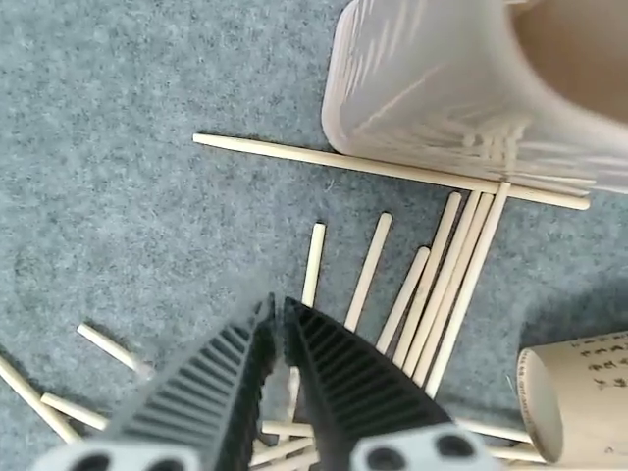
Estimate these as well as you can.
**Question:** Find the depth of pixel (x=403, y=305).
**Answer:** 22 cm.

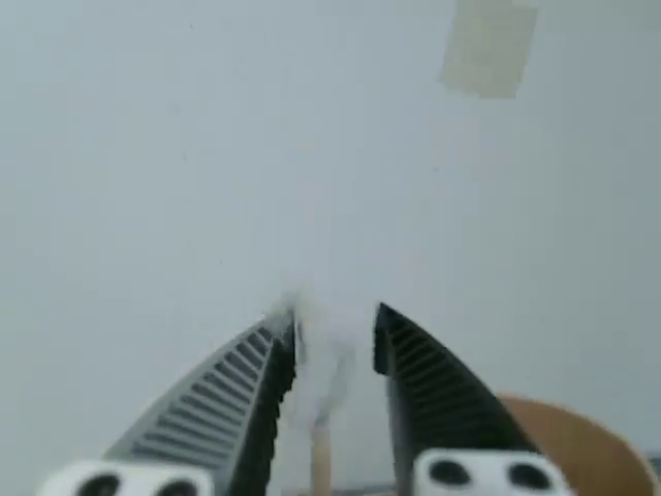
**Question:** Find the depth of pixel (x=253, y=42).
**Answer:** 26 cm.

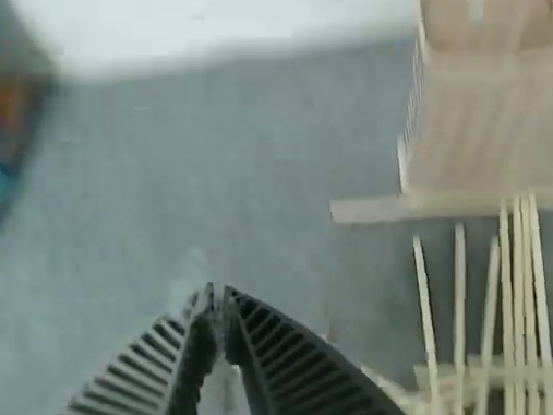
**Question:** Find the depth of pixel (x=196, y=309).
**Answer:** 12 cm.

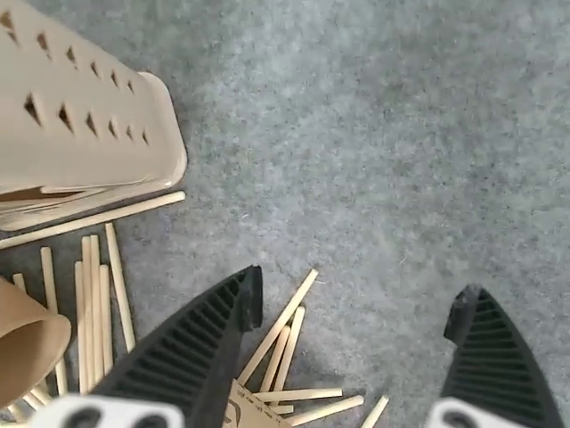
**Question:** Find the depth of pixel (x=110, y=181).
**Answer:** 18 cm.

